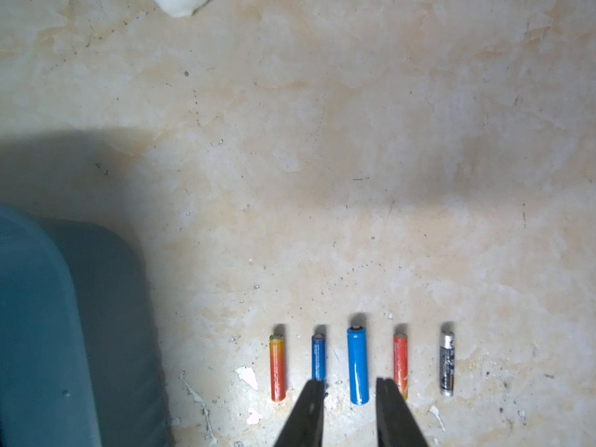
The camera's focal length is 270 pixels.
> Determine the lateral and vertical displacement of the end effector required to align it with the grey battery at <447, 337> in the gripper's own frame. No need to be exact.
Move the gripper 3 in right and 2 in down.
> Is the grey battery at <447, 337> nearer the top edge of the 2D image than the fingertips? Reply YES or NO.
YES.
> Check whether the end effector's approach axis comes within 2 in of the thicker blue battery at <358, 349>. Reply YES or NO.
NO
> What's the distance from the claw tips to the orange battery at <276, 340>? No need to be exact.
Looks like 4 in.
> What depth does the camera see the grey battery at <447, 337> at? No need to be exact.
It's roughly 8 in from the lens.
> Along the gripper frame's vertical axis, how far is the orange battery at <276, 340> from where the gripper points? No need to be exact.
You'd move 2 in down.
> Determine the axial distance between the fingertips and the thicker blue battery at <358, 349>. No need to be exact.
That'd be 3 in.
